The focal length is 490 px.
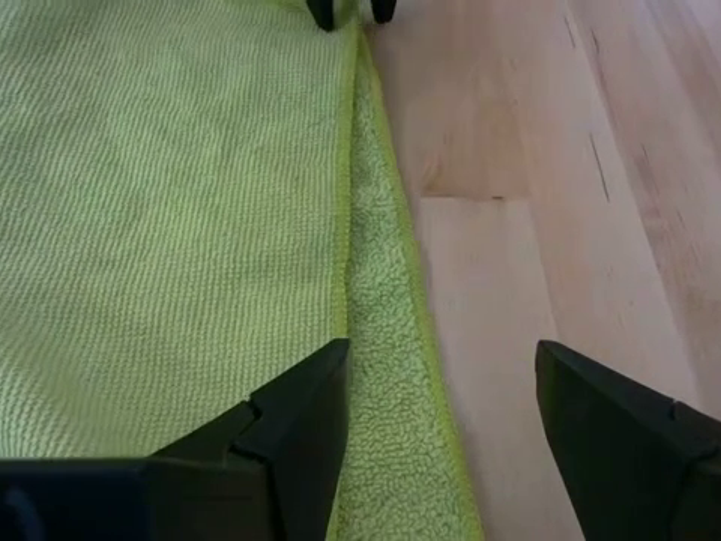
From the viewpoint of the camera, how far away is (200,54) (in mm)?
210

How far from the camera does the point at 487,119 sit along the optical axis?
203 mm

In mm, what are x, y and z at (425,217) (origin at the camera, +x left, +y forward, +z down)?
(-25, 180, -20)

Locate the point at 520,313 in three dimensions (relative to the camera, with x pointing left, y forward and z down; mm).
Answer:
(-56, 165, 15)

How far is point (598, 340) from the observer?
0.161 metres

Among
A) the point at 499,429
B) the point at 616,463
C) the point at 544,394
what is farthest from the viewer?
the point at 499,429

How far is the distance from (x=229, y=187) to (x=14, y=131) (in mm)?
82

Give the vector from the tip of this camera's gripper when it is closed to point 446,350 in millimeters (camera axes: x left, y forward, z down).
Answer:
(-9, 50, 6)

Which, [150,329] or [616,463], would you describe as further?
[150,329]

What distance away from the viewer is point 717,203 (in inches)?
7.45

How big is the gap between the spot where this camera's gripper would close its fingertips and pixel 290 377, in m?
0.039

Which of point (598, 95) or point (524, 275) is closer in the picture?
point (524, 275)

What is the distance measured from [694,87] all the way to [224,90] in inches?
8.46

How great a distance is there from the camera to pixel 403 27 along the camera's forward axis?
0.225 meters

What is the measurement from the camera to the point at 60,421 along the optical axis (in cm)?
14.8

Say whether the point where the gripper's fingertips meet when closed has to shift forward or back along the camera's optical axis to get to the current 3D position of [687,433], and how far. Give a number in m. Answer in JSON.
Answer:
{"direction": "back", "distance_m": 0.048}

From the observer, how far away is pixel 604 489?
7.3 cm

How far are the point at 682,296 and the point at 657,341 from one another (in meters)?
0.023

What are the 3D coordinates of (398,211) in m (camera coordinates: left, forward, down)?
(-0.015, 0.179, -0.022)

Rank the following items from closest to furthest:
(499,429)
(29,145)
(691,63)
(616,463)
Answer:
(616,463), (499,429), (29,145), (691,63)

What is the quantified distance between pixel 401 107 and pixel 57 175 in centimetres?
13.1

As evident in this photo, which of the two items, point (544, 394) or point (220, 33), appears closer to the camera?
point (544, 394)

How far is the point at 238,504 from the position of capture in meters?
0.051

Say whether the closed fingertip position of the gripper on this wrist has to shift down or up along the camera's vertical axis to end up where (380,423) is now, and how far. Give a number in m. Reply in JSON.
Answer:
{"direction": "down", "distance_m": 0.026}

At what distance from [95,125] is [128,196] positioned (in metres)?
0.036

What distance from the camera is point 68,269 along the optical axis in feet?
0.540

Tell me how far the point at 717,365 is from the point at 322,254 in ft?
0.472
